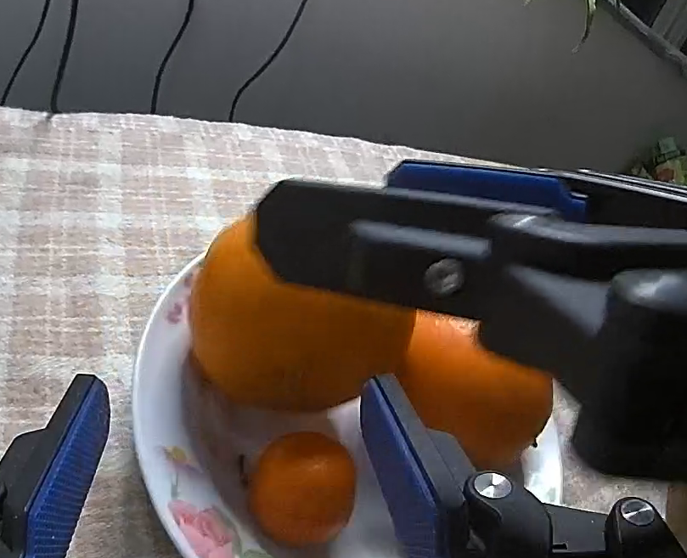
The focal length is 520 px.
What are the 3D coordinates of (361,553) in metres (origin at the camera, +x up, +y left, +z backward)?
(-0.099, -0.010, -0.172)

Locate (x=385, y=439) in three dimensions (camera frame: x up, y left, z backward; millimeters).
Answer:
(-33, -10, -105)

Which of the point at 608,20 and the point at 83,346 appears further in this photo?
the point at 608,20

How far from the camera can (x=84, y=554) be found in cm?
13.4

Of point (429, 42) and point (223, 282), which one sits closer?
point (223, 282)

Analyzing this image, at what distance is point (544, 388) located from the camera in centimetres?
18.4

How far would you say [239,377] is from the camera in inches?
5.95

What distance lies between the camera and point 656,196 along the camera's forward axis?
0.120 meters

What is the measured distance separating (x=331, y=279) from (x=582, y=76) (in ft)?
2.123

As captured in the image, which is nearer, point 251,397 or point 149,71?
point 251,397

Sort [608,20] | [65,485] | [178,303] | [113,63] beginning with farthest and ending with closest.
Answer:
[608,20], [113,63], [178,303], [65,485]

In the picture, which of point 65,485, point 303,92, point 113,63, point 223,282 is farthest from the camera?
point 303,92

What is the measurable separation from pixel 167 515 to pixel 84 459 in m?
0.041

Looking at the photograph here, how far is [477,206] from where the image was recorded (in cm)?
8.0

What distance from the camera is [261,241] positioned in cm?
9.7

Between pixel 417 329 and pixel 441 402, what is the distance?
0.092 feet

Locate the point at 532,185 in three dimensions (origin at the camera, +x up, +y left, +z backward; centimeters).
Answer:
(2.5, -5.4, -14.0)

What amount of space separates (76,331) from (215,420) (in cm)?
6.7

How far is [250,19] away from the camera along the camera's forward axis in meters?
0.399

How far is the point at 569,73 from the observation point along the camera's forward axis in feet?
1.904

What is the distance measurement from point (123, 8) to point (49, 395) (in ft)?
1.058

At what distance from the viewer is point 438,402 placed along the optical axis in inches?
6.96

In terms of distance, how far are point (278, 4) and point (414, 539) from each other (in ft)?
1.382
